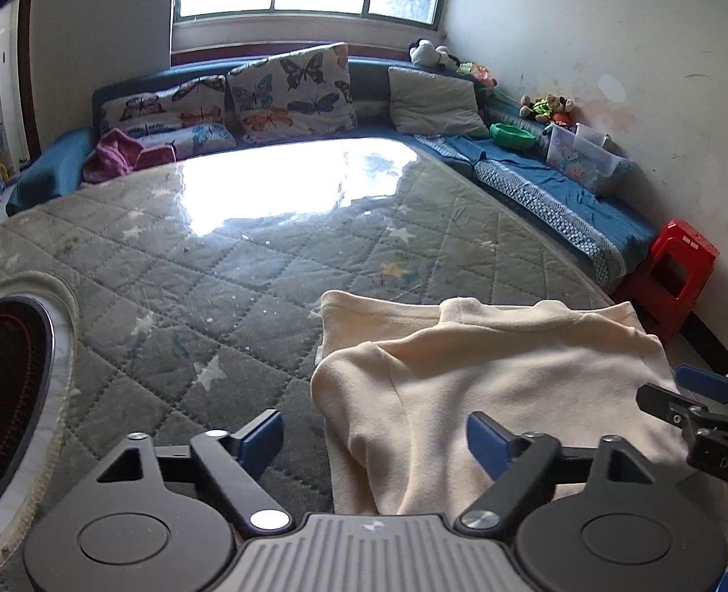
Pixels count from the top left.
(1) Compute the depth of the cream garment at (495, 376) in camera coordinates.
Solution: Roughly 0.183 m
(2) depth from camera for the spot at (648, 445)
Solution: Roughly 0.155 m
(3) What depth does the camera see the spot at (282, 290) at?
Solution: Roughly 0.282 m
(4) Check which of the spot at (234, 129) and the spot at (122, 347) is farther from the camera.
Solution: The spot at (234, 129)
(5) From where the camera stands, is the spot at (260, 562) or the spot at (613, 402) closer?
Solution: The spot at (260, 562)
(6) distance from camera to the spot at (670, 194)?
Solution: Roughly 1.375 m
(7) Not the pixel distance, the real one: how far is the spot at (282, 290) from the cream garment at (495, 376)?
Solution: Roughly 0.174 m
